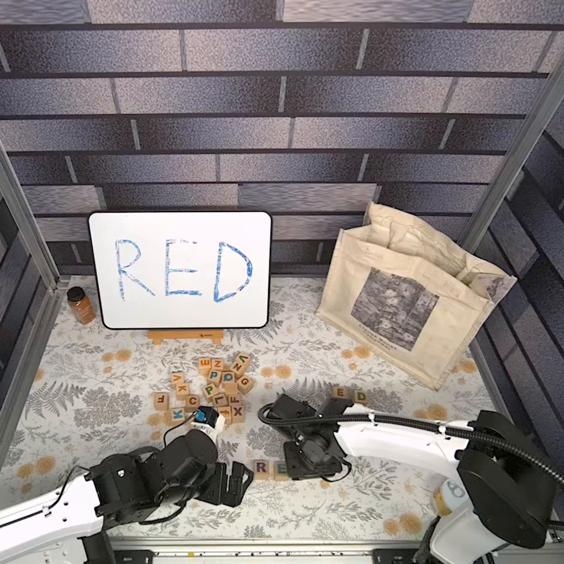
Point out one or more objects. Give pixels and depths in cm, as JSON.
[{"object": "white dry-erase board", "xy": [157, 269], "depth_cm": 98.4}, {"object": "wooden board stand", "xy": [217, 336], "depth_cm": 105.8}]
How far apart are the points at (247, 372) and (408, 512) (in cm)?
44.9
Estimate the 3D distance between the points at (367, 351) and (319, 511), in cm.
42.6
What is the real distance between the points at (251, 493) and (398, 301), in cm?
53.4
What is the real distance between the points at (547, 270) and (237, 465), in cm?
77.2
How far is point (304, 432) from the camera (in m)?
0.65
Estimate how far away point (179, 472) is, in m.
0.57
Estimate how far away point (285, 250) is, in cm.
120.9
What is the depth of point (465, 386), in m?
1.01
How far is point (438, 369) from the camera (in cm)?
97.3
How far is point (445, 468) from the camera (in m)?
0.48
